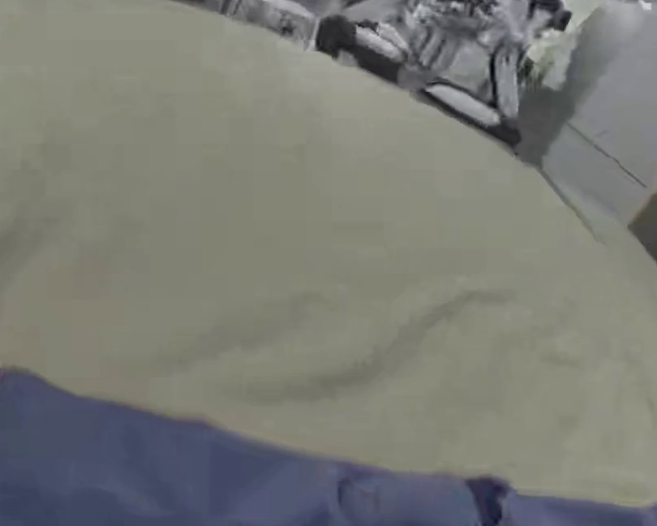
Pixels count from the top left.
Need depth of the spot at [221, 294] from the camera. (Unit: inches)
8.9
Need depth of the spot at [617, 99] from the camera. (Unit: inches)
104.8
Need depth of the spot at [95, 226] from the camera. (Unit: inches)
8.9
Need depth of the spot at [400, 27] from the camera. (Unit: inches)
144.8
Need depth of the spot at [92, 312] from the camera. (Unit: inches)
7.2
Need depth of the spot at [542, 35] from the camera. (Unit: inches)
100.6
i need the depth for the spot at [260, 340]
(Unit: inches)
8.4
